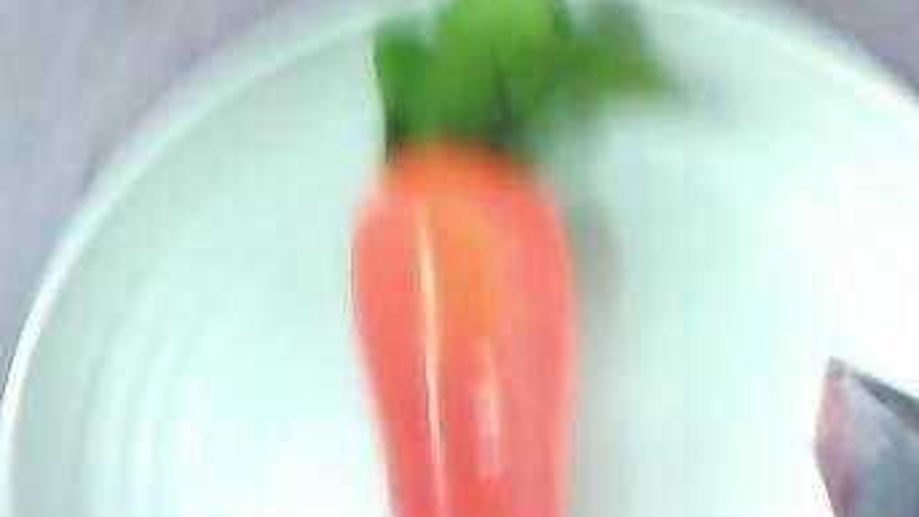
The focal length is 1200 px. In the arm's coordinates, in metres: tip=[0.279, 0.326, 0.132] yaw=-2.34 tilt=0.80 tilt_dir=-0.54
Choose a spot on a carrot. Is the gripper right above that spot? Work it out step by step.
Carrot: pixel (467, 381)
Spot straight below the gripper: (507, 497)
Offset right in the image ≈ -0.005 m
Offset up in the image ≈ 0.020 m
Image right, in the arm's axes = (cos(yaw), sin(yaw)) = (cos(-2.34), sin(-2.34)) = (-0.696, -0.718)
Image up, in the arm's axes = (-sin(yaw), cos(yaw)) = (0.718, -0.696)
Move = offset right * image right + offset up * image up = -0.005 * (-0.696, -0.718) + 0.020 * (0.718, -0.696) = (0.018, -0.010) m
Target = tip + move = (0.279, 0.326) + (0.018, -0.010) = (0.297, 0.316) m
Length of the move = sqrt(0.018^2 + (-0.010)^2) = 0.021 m
Lined up (within 0.02 m)? 0.021 >= 0.02, so no
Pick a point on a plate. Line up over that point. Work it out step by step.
Plate: pixel (170, 408)
Spot straight below the gripper: (507, 497)
Offset right in the image ≈ -0.077 m
Offset up in the image ≈ 0.025 m
Image right, in the arm's axes = (cos(yaw), sin(yaw)) = (cos(-2.34), sin(-2.34)) = (-0.696, -0.718)
Image up, in the arm's axes = (-sin(yaw), cos(yaw)) = (0.718, -0.696)
Move = offset right * image right + offset up * image up = -0.077 * (-0.696, -0.718) + 0.025 * (0.718, -0.696) = (0.072, 0.038) m
Target = tip + move = (0.279, 0.326) + (0.072, 0.038) = (0.351, 0.364) m
Length of the move = sqrt(0.072^2 + 0.038^2) = 0.081 m
Lined up to begin with (within 0.02 m)? 0.081 >= 0.02, so no
